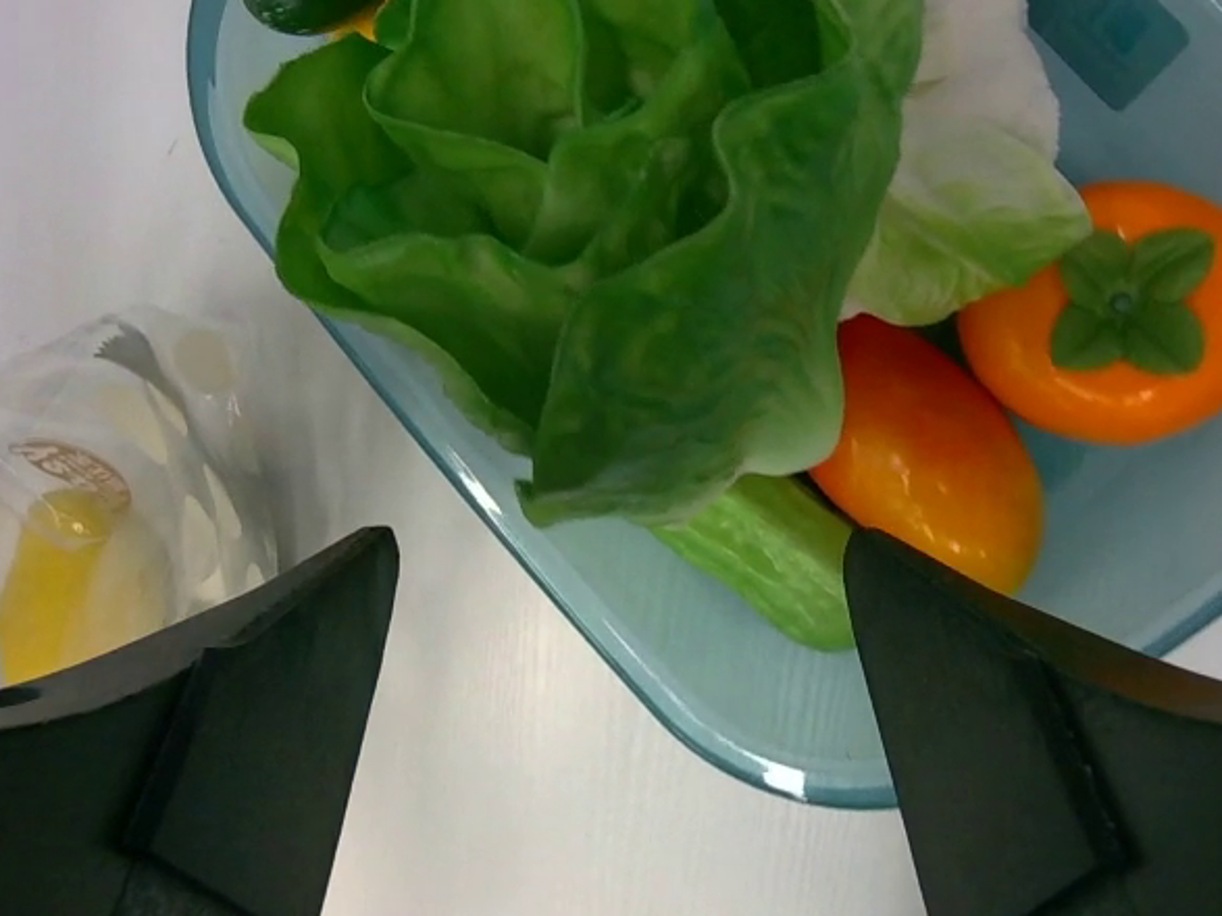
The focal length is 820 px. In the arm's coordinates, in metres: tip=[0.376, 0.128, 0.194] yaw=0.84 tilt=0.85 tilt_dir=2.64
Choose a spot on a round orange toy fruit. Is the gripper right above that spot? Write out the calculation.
Round orange toy fruit: at (1139, 338)
Spot straight below the gripper: (738, 469)
Gap right in the image ≈ 0.124 m
Gap up in the image ≈ 0.044 m
Image right, in the arm's axes = (cos(yaw), sin(yaw)) = (cos(0.84), sin(0.84)) = (0.667, 0.745)
Image up, in the arm's axes = (-sin(yaw), cos(yaw)) = (-0.745, 0.667)
Move = gap right * image right + gap up * image up = 0.124 * (0.667, 0.745) + 0.044 * (-0.745, 0.667) = (0.050, 0.122) m
New position = tip + move = (0.376, 0.128) + (0.050, 0.122) = (0.426, 0.250) m
Distance to move = sqrt(0.050^2 + 0.122^2) = 0.132 m
Lined up (within 0.02 m)? 0.132 >= 0.02, so no
